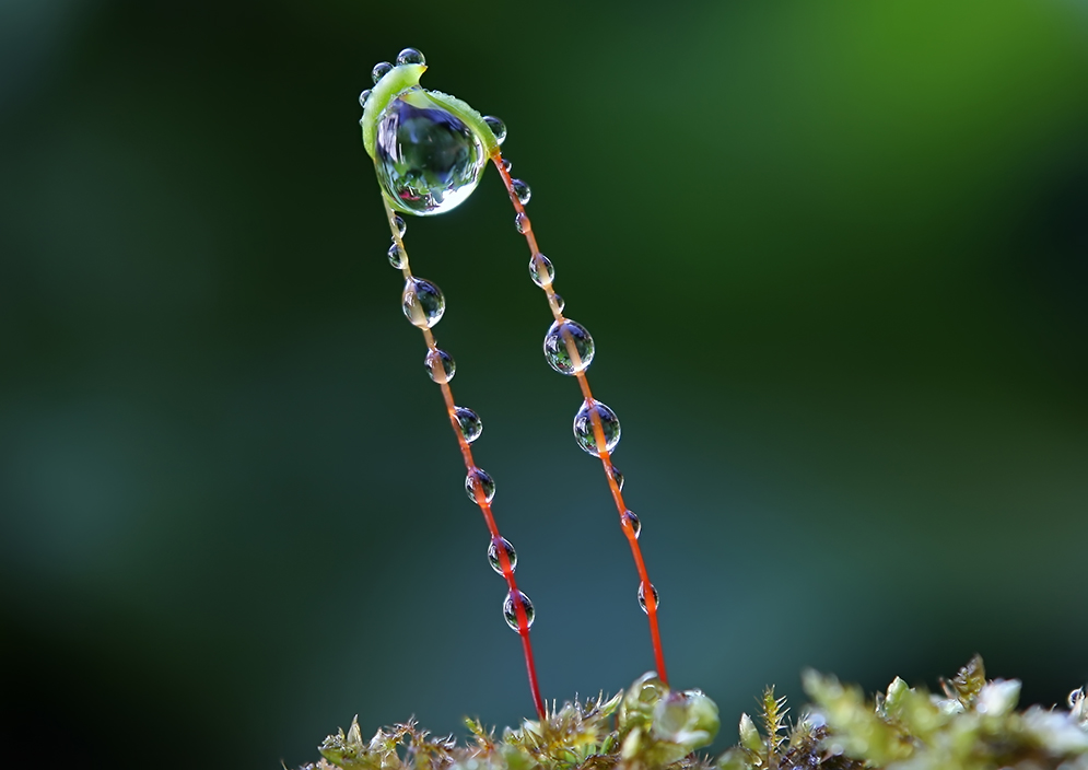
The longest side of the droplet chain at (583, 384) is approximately 0.6 inches.
